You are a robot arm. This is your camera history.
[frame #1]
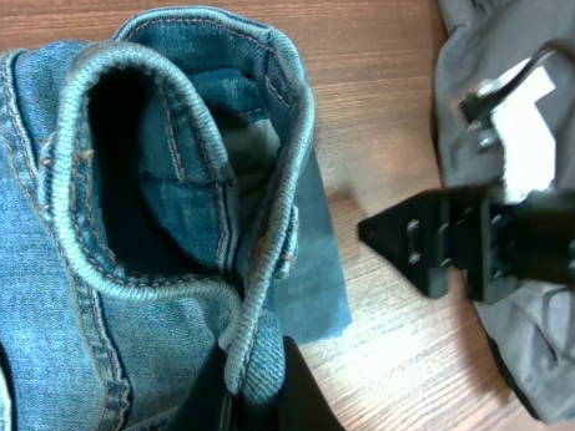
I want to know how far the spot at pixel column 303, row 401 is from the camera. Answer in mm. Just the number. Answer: 64
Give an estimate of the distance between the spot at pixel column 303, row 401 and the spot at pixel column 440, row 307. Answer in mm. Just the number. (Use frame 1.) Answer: 395
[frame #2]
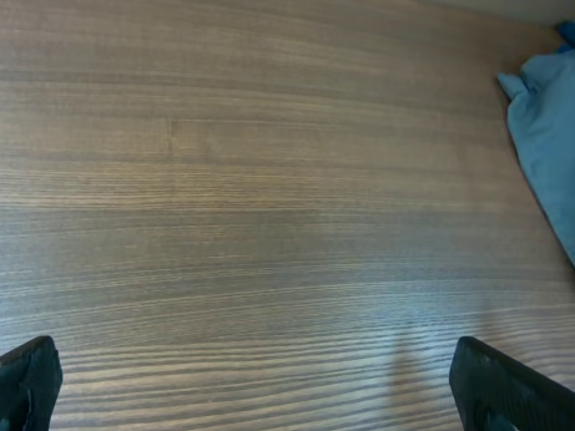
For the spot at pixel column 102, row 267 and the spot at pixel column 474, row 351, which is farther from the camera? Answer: spot at pixel column 102, row 267
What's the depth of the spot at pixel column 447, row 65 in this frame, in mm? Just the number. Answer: 610
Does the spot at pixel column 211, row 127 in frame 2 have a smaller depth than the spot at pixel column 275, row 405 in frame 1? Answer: no
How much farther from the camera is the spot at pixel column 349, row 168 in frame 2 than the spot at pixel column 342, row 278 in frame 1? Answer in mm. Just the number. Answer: 113
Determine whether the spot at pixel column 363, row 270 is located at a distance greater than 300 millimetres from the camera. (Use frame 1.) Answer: yes
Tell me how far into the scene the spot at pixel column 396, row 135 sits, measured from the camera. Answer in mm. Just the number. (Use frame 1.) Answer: 384
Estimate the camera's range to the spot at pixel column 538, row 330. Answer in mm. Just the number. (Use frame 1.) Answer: 423
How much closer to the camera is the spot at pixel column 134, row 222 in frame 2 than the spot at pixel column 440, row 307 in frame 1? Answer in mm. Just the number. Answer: 76
